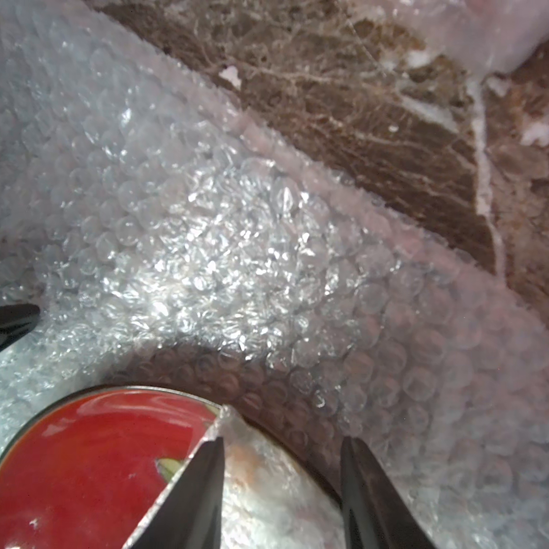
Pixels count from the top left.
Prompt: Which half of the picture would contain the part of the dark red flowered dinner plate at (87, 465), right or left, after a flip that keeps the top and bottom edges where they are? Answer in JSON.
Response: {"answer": "right"}

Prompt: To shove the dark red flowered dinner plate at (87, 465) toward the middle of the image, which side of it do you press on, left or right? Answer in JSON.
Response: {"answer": "left"}

